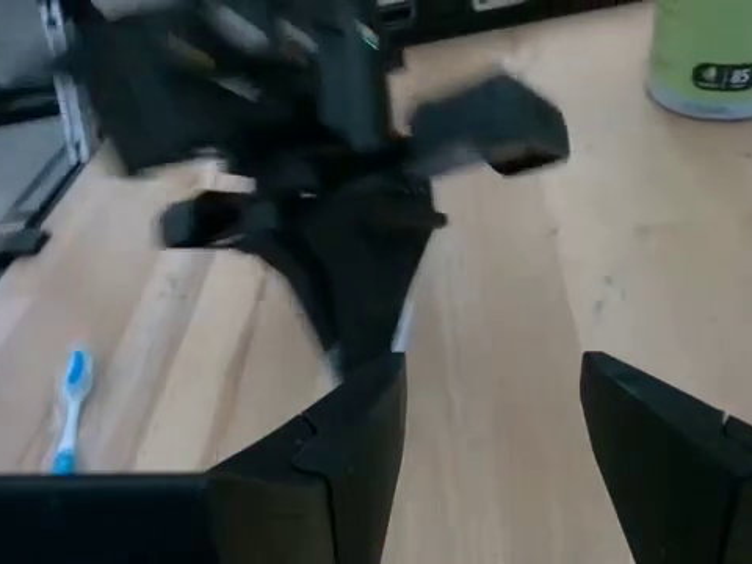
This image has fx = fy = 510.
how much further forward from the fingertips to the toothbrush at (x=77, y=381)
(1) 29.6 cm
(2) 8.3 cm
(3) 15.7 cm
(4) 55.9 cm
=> (3) 15.7 cm
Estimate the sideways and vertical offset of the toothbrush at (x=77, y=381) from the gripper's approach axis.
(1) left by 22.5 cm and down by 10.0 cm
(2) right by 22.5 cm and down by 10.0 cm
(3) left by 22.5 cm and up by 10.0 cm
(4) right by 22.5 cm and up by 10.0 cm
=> (1) left by 22.5 cm and down by 10.0 cm
